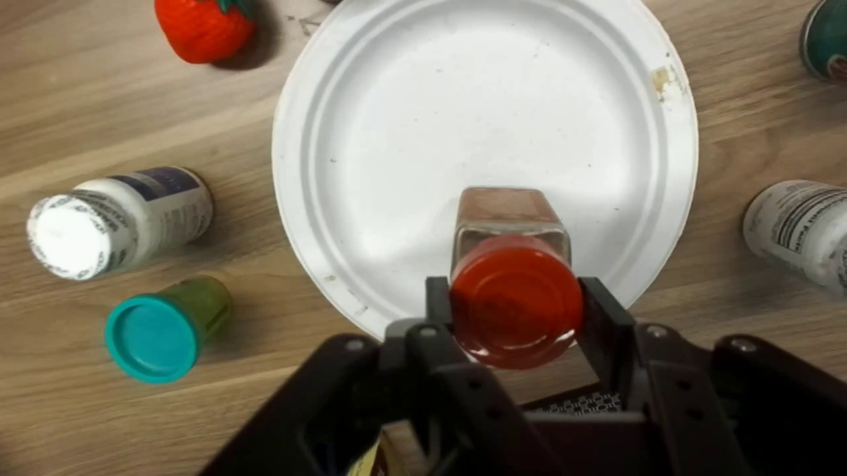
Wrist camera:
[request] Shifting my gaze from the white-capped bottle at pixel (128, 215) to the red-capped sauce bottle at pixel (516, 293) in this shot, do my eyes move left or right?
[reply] right
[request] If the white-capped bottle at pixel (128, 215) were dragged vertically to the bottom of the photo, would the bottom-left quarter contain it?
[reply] yes
